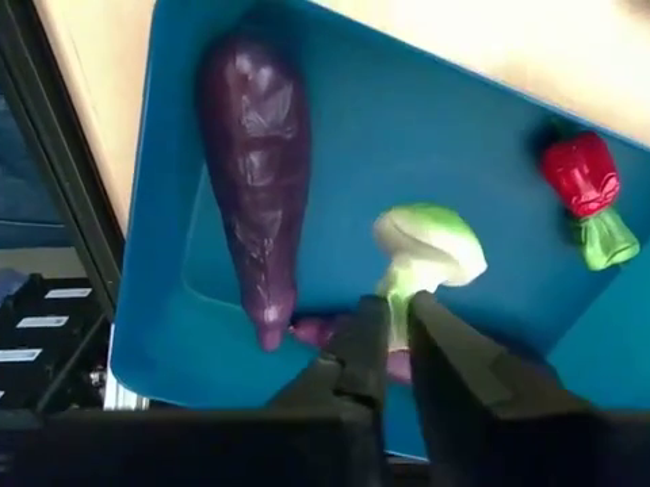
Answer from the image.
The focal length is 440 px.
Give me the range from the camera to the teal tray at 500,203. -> Approx. 0.225 m
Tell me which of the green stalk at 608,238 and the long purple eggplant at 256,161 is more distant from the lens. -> The green stalk
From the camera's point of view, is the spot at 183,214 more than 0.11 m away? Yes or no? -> Yes
